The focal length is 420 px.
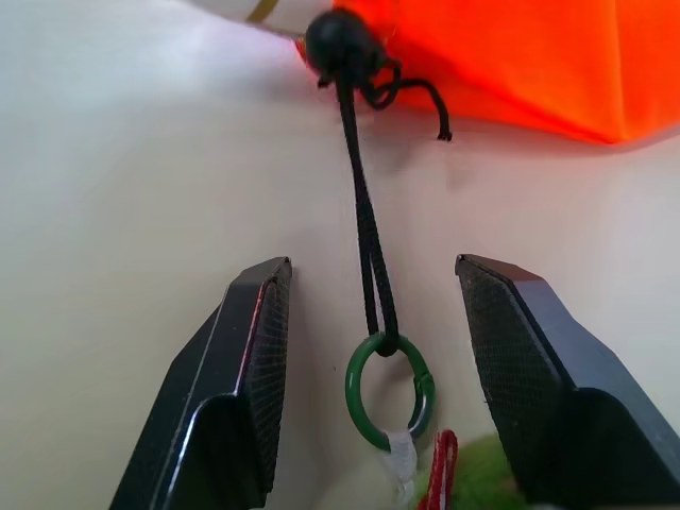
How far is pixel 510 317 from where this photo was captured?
0.241ft

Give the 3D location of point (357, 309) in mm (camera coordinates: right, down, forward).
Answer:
(6, 14, 106)

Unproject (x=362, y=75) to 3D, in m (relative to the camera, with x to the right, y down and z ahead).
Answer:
(0.007, -0.046, 0.106)

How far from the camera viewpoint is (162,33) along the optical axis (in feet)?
0.485

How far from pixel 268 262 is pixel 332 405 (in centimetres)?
3.7

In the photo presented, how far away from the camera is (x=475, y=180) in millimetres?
130

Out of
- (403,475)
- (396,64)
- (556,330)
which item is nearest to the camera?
(556,330)

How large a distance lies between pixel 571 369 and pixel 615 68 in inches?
5.04

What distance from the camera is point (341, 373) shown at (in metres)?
0.099

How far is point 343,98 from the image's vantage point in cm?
11.0

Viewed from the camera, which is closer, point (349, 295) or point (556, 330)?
point (556, 330)

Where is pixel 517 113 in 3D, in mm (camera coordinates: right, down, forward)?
(59, -46, 134)

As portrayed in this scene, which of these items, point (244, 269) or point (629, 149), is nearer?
point (244, 269)

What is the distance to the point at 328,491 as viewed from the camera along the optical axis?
86mm

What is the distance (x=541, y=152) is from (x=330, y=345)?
0.099 metres

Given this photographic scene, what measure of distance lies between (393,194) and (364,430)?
2.57 inches

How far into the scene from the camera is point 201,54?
0.473 ft

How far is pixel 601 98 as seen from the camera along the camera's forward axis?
138 mm

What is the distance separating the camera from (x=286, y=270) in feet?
0.341

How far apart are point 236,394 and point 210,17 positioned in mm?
146

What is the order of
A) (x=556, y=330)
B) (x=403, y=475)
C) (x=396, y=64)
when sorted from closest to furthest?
(x=556, y=330)
(x=403, y=475)
(x=396, y=64)

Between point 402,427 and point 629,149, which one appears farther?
point 629,149
